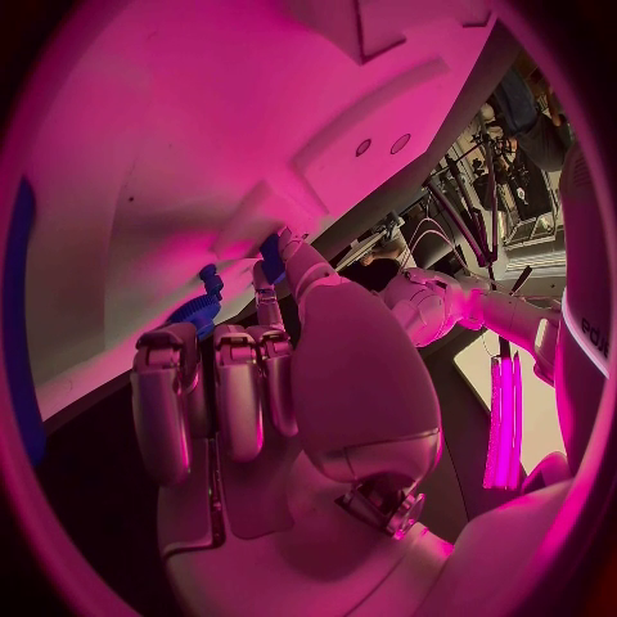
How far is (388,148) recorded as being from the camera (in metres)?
0.11

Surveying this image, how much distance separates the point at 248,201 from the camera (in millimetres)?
86

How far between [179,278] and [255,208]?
0.06 meters

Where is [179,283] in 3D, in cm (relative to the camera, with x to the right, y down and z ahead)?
(-8.7, -1.4, 10.2)

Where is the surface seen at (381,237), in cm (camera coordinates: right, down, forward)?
(67.1, -49.5, 136.4)

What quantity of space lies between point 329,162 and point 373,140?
0.04 m

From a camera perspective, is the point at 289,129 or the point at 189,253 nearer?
the point at 289,129

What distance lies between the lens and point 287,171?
0.09 metres

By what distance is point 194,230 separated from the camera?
0.08 metres

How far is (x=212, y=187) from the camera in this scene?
0.06m

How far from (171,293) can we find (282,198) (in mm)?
94

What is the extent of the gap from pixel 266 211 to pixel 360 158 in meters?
0.07

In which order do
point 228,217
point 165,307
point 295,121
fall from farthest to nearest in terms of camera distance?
point 165,307
point 228,217
point 295,121

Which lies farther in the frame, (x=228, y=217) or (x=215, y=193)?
(x=228, y=217)

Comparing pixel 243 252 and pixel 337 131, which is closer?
pixel 337 131

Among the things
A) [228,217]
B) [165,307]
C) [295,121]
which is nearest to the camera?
[295,121]

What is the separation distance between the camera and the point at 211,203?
7.0cm

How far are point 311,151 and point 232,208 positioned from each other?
5.0cm

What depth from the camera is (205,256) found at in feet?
0.34

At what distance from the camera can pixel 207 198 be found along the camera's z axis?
6.5 centimetres

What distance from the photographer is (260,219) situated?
0.325ft

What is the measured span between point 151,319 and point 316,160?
0.15 m

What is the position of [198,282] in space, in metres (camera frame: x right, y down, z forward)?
(-0.083, -0.017, 0.122)
